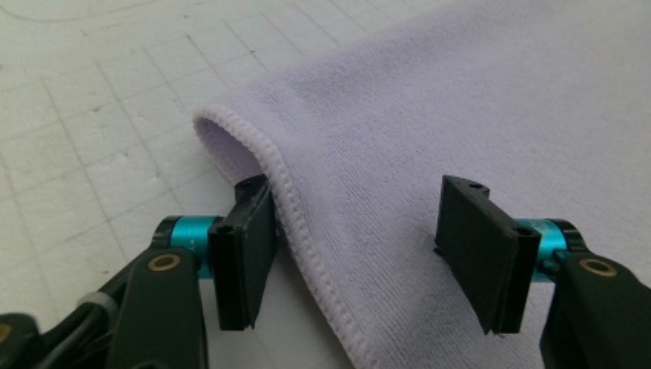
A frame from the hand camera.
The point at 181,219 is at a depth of 7.8 centimeters.
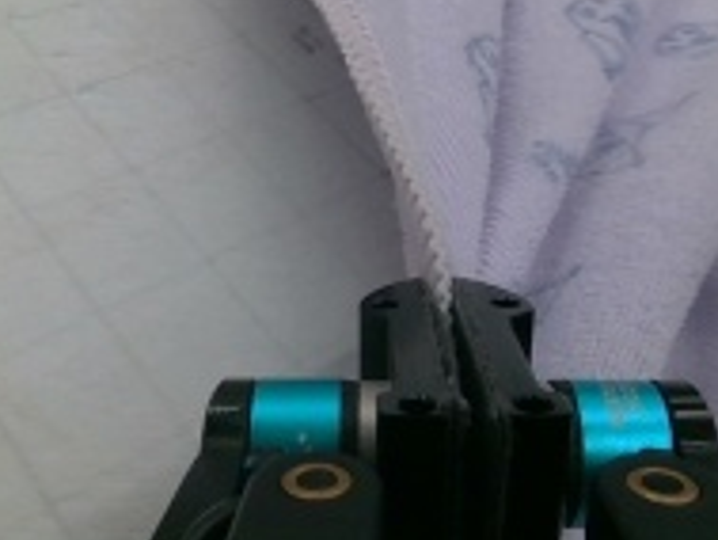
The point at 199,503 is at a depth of 7.4 centimeters.
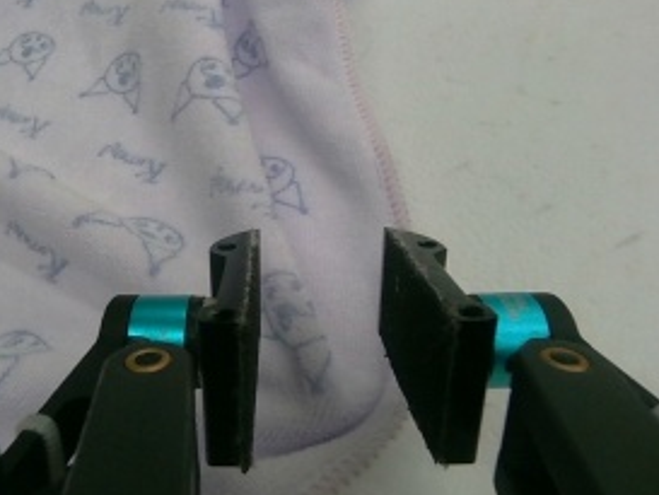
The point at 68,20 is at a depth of 20.1 centimeters.
